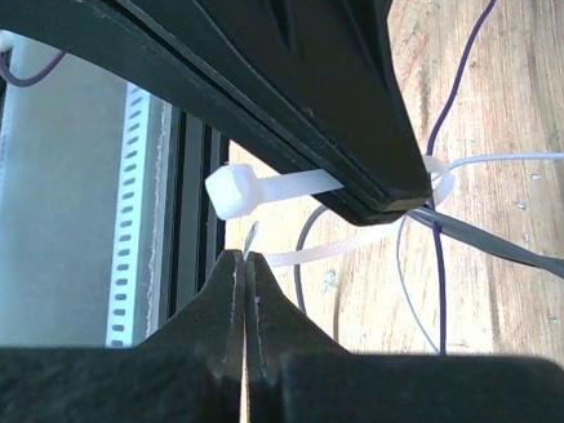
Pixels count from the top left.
the spot at (80, 237) range from camera (cm): 43.9
the spot at (471, 206) or the spot at (36, 13) farther away: spot at (471, 206)
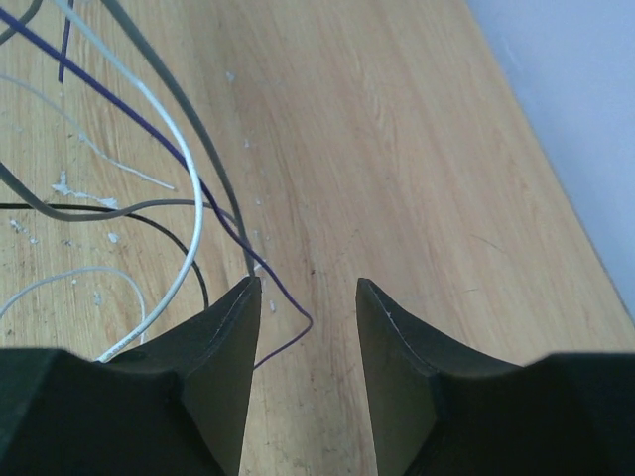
the spot at (412, 30) range from camera (cm): 47.8
the spot at (420, 65) or the spot at (392, 302) farther away: spot at (420, 65)
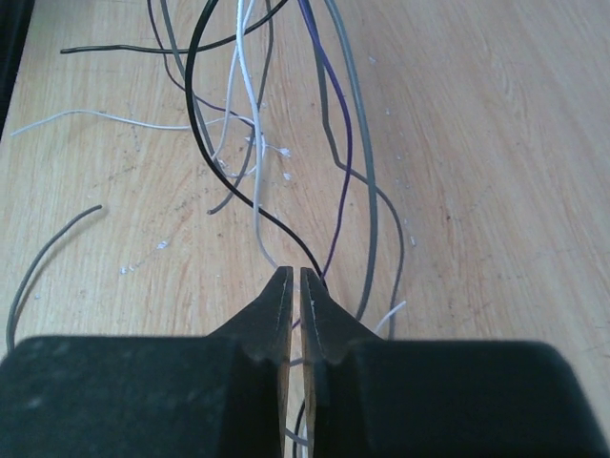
the spot at (201, 102) range from camera (cm): 31.8
the spot at (222, 402) or the spot at (388, 274) farther away: spot at (388, 274)
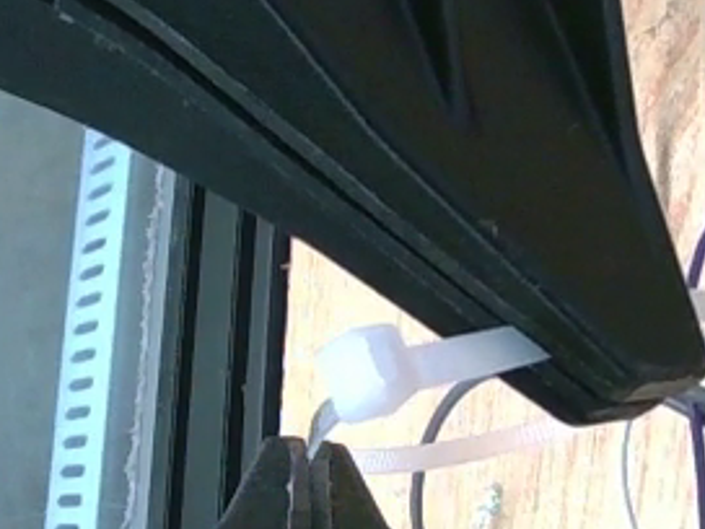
the spot at (216, 71) range from camera (cm): 10.7
the spot at (677, 519) or the spot at (115, 115) farther away: spot at (677, 519)
